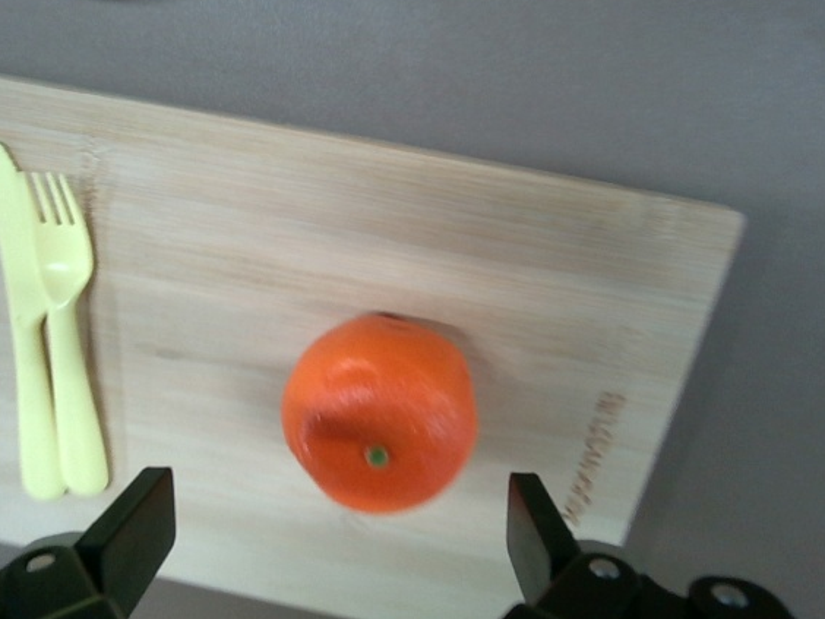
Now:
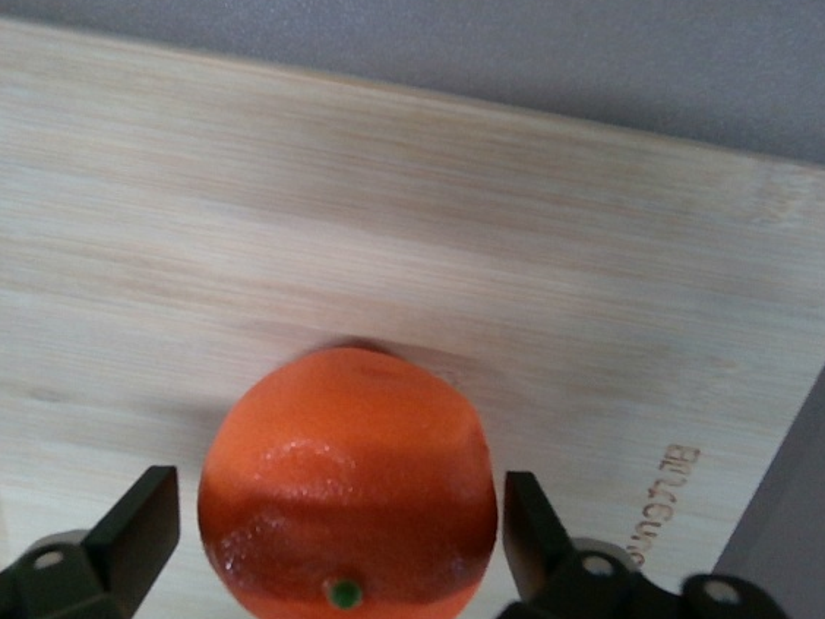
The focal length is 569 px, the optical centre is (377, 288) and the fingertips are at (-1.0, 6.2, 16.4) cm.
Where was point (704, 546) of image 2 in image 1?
[632, 472]
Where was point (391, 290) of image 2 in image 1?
[408, 279]
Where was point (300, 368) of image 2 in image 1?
[349, 323]
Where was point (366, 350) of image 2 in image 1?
[391, 318]
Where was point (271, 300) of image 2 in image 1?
[327, 286]
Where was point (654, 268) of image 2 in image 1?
[581, 265]
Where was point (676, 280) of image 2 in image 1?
[596, 273]
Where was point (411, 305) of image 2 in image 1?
[421, 290]
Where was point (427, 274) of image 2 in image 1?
[432, 268]
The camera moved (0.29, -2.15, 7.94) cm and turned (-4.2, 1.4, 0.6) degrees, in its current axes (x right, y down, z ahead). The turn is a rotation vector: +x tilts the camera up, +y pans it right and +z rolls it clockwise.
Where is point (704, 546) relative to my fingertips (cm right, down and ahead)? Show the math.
Same point in image 1: (632, 472)
Lens distortion: small
Without the rotation = (632, 472) rotated by (4.2, -1.4, -0.6) degrees = (612, 423)
Shift in y = 423 - 546 = -123 px
Pixels from centre = 423 - 288 = 135 px
Depth = (focal length * move down - pixels from centre * move ahead) / shift = (569 * (-2.15) - 135 * 7.94) / (-123) = (-1223.35 - 1071.9) / (-123) = -2295.25 / (-123) = 18.7 cm
Right of the camera = (x - centre x) * depth / focal length = (704 - 377) * 18.7 / 569 = 10.7 cm
Down from the camera = (y - centre y) * depth / focal length = (546 - 288) * 18.7 / 569 = 8.5 cm
Offset = (right, down, depth) - fingertips = (10.7, 8.5, 18.7) - (-1.0, 6.2, 16.4) = (11.7, 2.3, 2.3) cm
Would closing now pinch that exact spot? no
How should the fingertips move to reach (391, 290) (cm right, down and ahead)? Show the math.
Same point in image 1: (408, 279)
Lens distortion: small
Without the rotation = (408, 279) rotated by (4.2, -1.4, -0.6) degrees = (394, 237)
Shift in y = 237 - 290 = -53 px
Pixels from centre = 237 - 288 = -51 px
Depth = (focal length * move down - pixels from centre * move ahead) / shift = (569 * (-2.15) - (-51) * 7.94) / (-53) = (-1223.35 - (-404.94)) / (-53) = -818.41 / (-53) = 15.4 cm
Right of the camera = (x - centre x) * depth / focal length = (391 - 377) * 15.4 / 569 = 0.4 cm
Down from the camera = (y - centre y) * depth / focal length = (290 - 288) * 15.4 / 569 = 0.1 cm
Offset = (right, down, depth) - fingertips = (0.4, 0.1, 15.4) - (-1.0, 6.2, 16.4) = (1.4, -6.1, -1.0) cm
Would closing now pinch that exact spot? no
